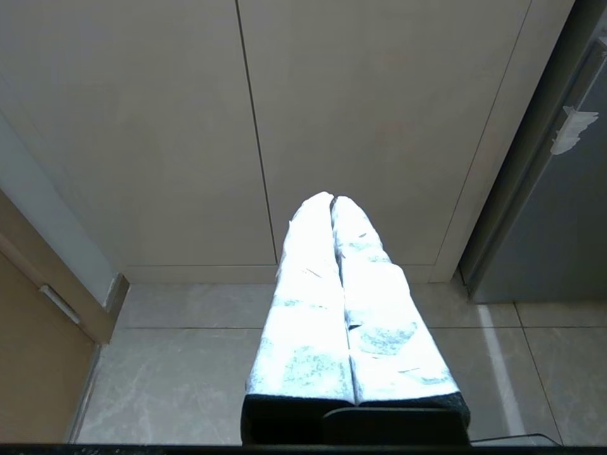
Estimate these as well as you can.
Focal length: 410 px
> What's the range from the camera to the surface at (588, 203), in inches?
It's about 33.9 inches away.
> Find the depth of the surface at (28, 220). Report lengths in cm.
I'd say 89.1 centimetres.
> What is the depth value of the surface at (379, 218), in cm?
104.9 centimetres.
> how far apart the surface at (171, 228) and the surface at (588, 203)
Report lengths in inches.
About 39.0 inches apart.
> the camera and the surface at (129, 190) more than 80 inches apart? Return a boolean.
false
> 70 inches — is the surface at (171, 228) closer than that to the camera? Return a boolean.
true
